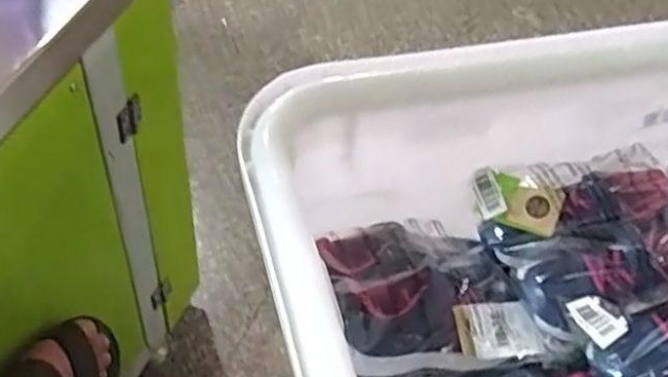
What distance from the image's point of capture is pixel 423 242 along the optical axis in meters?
0.718

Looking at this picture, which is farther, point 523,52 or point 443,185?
point 443,185

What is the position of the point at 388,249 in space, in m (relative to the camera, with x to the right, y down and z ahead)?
(0.052, 0.059, 0.710)

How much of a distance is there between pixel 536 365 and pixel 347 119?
28.3cm

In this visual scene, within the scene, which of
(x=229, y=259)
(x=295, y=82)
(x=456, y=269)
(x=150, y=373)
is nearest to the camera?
(x=295, y=82)

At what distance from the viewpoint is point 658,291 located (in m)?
0.698

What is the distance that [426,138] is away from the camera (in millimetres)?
685

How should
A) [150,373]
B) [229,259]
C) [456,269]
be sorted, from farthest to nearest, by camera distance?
[229,259] → [150,373] → [456,269]

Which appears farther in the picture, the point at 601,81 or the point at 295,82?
the point at 601,81

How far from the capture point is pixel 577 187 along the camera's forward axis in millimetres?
754

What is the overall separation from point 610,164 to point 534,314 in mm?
187

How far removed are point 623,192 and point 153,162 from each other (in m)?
0.522

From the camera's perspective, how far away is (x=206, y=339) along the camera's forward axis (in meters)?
1.141

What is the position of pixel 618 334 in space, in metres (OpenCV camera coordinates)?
(0.244, 0.126, 0.642)

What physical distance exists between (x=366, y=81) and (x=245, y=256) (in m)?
0.676

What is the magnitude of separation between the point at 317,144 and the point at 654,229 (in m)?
0.341

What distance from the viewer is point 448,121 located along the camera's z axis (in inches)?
26.73

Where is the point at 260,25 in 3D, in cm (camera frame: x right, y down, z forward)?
(-17.3, -37.9, 167.7)

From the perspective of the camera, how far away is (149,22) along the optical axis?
69.0 centimetres

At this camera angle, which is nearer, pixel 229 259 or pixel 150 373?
pixel 150 373

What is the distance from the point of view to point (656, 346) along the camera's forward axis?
2.094 feet

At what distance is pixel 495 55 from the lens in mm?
655

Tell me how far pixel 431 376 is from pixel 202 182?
783mm
